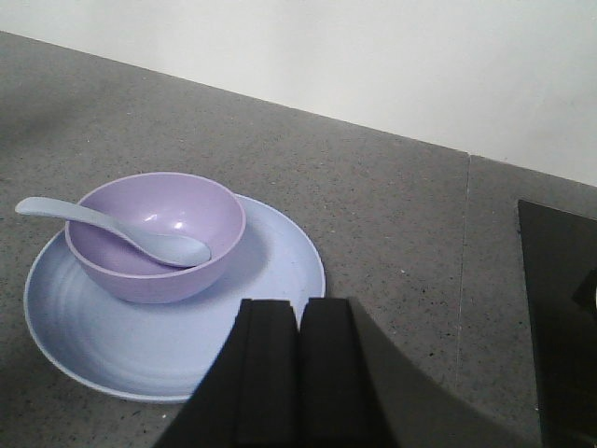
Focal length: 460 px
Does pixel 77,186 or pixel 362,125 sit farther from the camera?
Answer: pixel 362,125
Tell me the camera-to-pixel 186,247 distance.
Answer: 406 mm
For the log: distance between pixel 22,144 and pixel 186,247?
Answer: 274 mm
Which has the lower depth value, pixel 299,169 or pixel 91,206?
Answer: pixel 91,206
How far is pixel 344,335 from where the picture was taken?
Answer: 100 mm
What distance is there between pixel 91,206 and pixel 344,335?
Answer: 334 mm
